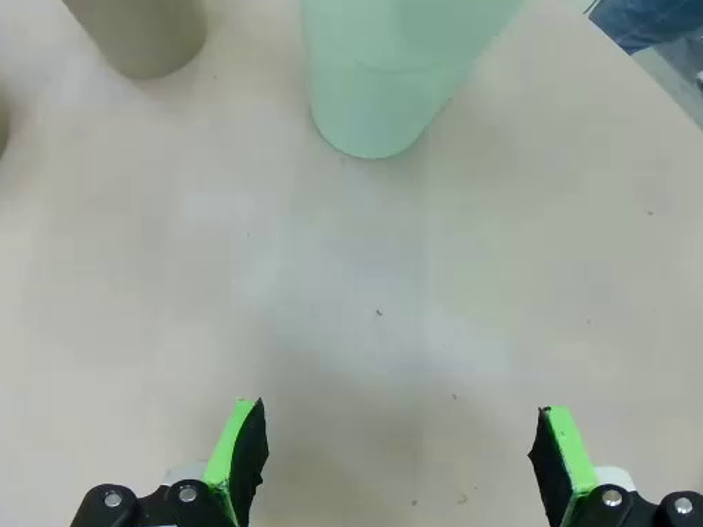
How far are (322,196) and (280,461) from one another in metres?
0.141

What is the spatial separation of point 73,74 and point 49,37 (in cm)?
4.2

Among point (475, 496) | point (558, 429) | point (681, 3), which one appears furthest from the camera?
point (681, 3)

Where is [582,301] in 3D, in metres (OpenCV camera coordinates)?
(0.134, 0.022, 0.271)

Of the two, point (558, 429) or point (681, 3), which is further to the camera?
point (681, 3)

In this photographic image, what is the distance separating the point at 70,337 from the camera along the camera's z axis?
0.243 meters

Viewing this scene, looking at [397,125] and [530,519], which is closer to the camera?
[397,125]

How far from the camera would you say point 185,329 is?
0.819 ft

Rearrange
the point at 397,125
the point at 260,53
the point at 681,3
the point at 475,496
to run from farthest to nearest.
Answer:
the point at 681,3
the point at 260,53
the point at 475,496
the point at 397,125

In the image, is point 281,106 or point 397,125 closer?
point 397,125

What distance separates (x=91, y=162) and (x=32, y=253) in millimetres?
62

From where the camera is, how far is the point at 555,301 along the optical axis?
0.884ft

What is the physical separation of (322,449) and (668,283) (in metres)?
0.236

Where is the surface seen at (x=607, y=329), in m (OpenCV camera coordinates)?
(0.151, 0.040, 0.270)

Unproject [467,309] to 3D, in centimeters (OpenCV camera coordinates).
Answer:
(6.2, 2.5, 26.4)

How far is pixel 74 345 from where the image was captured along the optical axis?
242 millimetres

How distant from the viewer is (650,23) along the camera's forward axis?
2.563ft

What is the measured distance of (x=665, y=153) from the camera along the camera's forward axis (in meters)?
0.294

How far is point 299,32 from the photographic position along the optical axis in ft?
0.921

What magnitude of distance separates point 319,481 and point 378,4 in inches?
8.66

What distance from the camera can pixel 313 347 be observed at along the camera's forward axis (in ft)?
0.834

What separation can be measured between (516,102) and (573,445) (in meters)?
0.238

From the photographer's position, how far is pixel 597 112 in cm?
29.2
